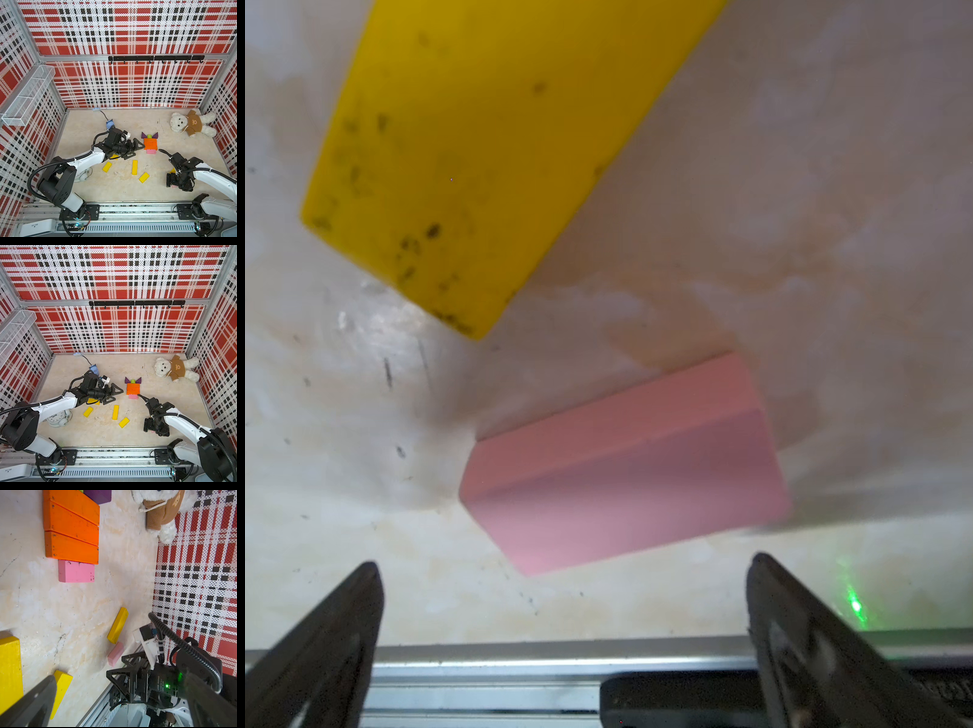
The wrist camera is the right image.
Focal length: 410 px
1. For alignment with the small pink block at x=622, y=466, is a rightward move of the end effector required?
yes
